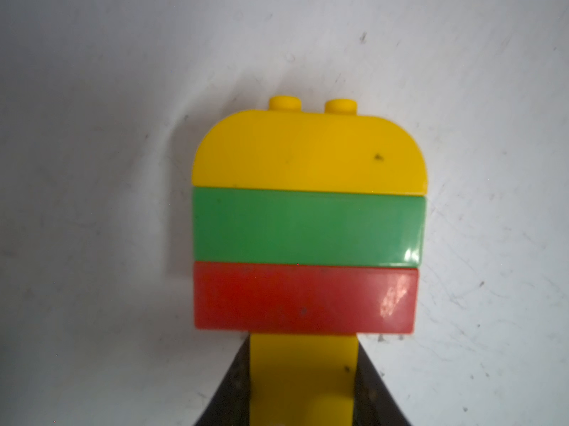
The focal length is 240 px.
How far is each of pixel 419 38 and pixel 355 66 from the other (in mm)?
28

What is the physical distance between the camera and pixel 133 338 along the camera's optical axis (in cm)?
10.3

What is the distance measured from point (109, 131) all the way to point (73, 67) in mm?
22

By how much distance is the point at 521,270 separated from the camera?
0.349 feet

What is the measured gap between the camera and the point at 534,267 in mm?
106

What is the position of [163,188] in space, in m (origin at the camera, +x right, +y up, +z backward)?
(-0.045, 0.009, -0.094)

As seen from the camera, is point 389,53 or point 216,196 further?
point 389,53

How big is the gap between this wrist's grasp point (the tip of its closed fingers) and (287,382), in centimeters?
2.4

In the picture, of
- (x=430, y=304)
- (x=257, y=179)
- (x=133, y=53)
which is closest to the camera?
(x=257, y=179)

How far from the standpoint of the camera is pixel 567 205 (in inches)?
4.03

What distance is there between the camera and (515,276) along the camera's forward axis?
107 mm

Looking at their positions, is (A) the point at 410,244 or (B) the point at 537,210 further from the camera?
(B) the point at 537,210

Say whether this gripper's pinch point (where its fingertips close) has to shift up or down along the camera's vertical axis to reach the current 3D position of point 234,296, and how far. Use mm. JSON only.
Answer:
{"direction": "up", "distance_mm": 27}

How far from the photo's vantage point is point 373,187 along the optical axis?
2.46 inches

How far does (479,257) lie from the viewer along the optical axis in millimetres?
104

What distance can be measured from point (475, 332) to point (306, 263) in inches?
4.14

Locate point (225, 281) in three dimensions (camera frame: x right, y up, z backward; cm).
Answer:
(-1.6, -1.7, -6.7)

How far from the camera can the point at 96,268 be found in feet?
0.319

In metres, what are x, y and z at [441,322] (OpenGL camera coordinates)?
(0.074, -0.048, -0.108)

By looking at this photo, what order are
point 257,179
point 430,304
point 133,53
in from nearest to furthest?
point 257,179, point 133,53, point 430,304

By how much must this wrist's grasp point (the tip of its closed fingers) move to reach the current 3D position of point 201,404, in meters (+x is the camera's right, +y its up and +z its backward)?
(-0.043, -0.030, -0.013)

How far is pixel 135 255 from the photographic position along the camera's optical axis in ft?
0.320

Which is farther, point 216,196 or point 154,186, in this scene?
point 154,186

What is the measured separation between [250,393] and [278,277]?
0.037 m

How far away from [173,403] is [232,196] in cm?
9.8

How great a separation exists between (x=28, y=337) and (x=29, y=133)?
0.239ft

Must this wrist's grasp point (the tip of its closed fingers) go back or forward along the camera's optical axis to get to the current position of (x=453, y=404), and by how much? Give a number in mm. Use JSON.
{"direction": "forward", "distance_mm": 20}
